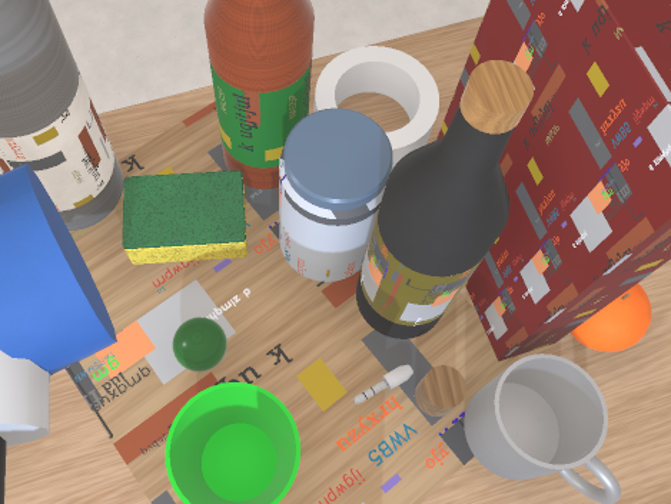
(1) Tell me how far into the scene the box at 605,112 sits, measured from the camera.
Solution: The depth of the box at 605,112 is 352 mm.
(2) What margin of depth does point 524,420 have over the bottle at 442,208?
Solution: From the camera, point 524,420 is more distant than the bottle at 442,208 by 174 mm.
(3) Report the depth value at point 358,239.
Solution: From the lens, point 358,239 is about 527 mm away.
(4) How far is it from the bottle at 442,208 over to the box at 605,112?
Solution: The bottle at 442,208 and the box at 605,112 are 96 mm apart.
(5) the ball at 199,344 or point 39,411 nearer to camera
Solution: Comparing the ball at 199,344 with point 39,411, the nearer to the camera is point 39,411.
